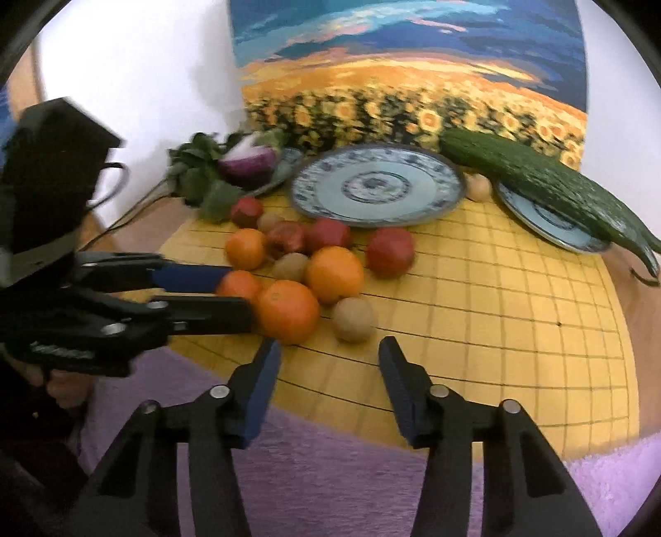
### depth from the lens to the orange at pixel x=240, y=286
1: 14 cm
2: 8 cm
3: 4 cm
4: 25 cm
1

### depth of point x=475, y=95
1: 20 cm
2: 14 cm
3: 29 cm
1

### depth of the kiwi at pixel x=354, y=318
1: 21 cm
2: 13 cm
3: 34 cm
2

